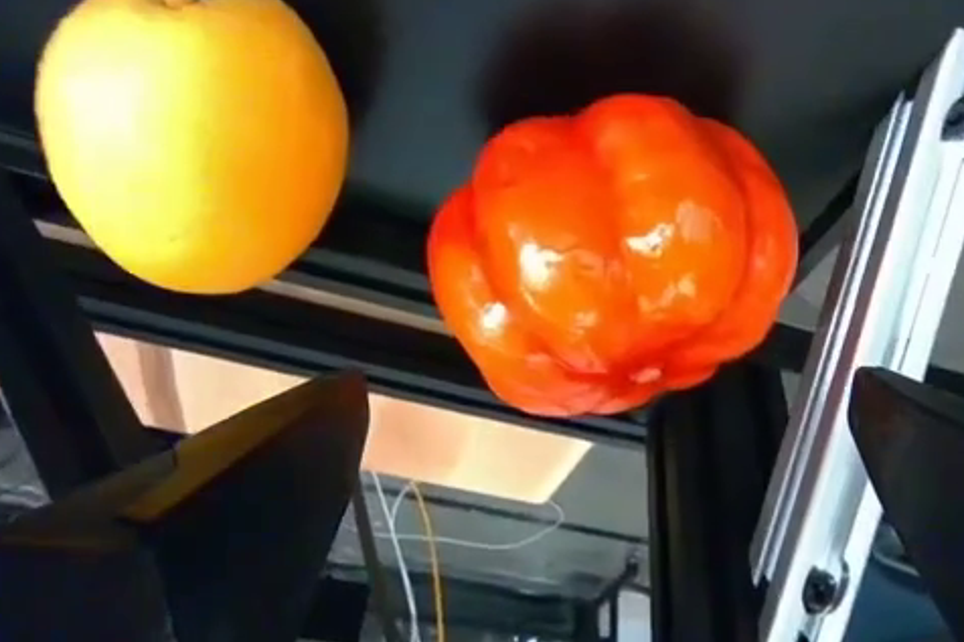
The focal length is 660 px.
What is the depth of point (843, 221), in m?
0.182
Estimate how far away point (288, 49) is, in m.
0.129
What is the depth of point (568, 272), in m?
0.127
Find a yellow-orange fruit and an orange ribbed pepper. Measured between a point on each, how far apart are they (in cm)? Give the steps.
Yellow-orange fruit: at (195, 128), depth ≈ 12.3 cm
Orange ribbed pepper: at (614, 252), depth ≈ 12.7 cm
Offset in the image plane ≈ 8.3 cm
Depth offset = 12.7 − 12.3 = 0.4 cm
Distance = √(offset in the image plane² + depth offset²) = √(8.3² + 0.4²) = 8.3 cm
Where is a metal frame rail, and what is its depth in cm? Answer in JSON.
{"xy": [877, 325], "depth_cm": 14.3}
